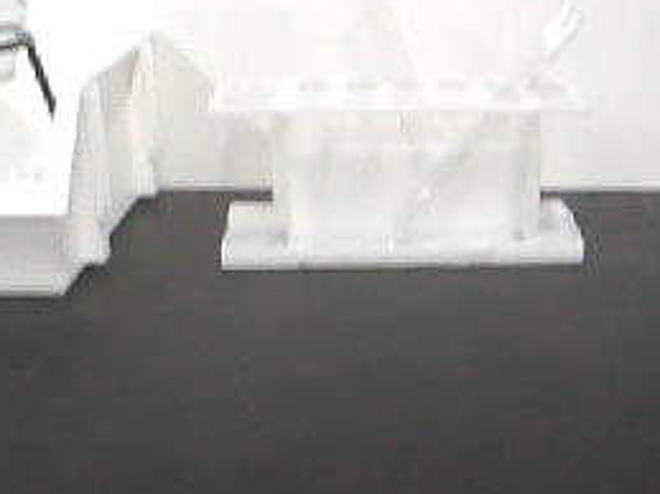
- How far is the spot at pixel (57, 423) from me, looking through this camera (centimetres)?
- ~59.2 centimetres
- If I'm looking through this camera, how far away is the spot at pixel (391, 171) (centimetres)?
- ~77.6 centimetres
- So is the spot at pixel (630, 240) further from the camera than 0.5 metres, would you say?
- Yes
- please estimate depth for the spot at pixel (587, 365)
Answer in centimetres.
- ~62.8 centimetres
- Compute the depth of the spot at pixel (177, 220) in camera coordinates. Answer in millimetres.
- ~861 millimetres
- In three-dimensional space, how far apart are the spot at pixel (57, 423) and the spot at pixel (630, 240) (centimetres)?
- ~38.5 centimetres
